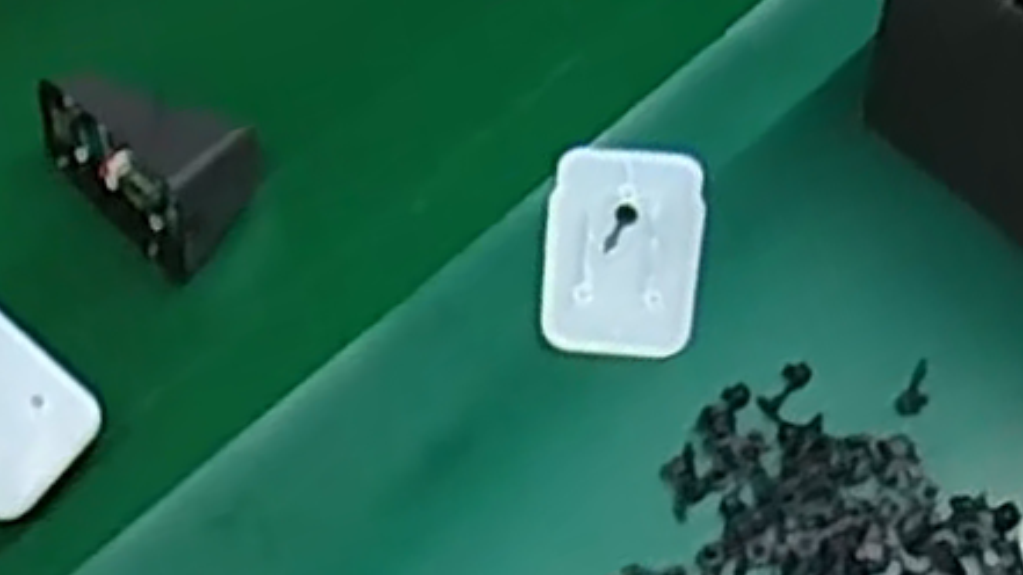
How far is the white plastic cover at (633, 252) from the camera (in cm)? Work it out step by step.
Edges: (622, 149), (622, 358)
Actual size ≈ 6.2 cm
Size in pixels = 358 - 149 = 209 px
Focal length ≈ 1650 px
Distance from the camera = focal length × actual size / size in pixels = 1650 × 6.2 / 209 = 48.9 cm
